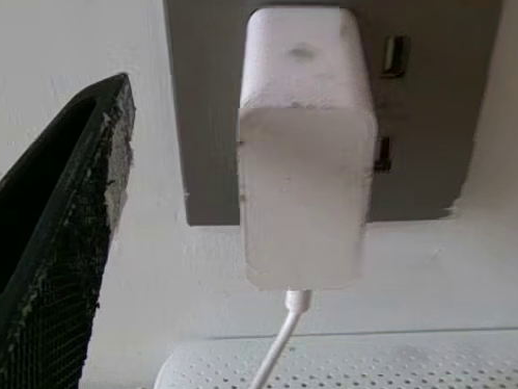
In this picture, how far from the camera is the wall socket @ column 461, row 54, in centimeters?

17.9

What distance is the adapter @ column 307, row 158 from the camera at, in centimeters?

13.9

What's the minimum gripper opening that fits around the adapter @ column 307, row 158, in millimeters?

28

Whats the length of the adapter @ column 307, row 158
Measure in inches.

2.6

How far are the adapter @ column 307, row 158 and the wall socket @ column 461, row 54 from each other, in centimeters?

6.2

